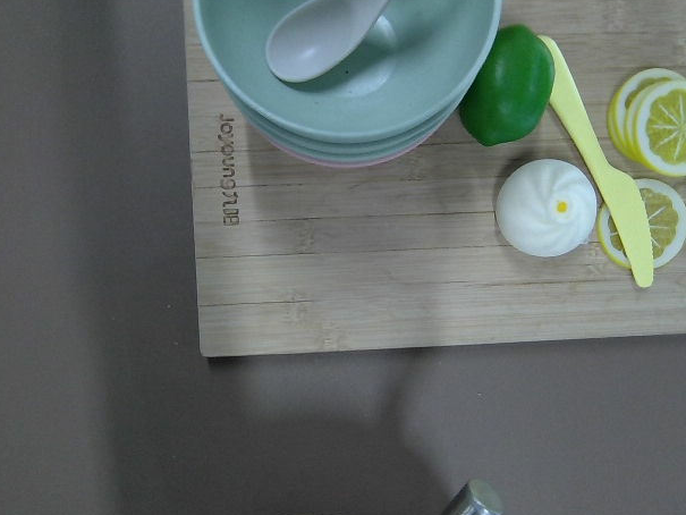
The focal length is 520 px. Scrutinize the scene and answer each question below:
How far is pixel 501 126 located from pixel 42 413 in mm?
346

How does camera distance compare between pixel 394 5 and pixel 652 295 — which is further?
pixel 652 295

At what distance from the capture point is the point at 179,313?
0.351 m

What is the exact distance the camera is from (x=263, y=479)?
0.355m

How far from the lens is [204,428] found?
0.354 m

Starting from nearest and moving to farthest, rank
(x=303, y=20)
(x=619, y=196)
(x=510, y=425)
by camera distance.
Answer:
(x=303, y=20) < (x=619, y=196) < (x=510, y=425)

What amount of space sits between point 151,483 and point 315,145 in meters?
0.262

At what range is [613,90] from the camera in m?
0.337

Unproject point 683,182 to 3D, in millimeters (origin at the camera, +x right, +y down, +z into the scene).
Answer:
(222, -49, 338)

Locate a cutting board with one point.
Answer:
(441, 278)

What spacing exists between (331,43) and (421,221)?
123 mm

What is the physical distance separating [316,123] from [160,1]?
169 millimetres

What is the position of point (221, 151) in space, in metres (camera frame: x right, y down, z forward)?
(-0.077, -0.067, 0.332)

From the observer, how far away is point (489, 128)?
11.81 inches

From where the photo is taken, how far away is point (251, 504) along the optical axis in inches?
14.01

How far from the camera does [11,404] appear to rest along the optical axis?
0.353 metres

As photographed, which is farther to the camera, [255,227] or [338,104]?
[255,227]

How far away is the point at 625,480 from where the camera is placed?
35.6 centimetres
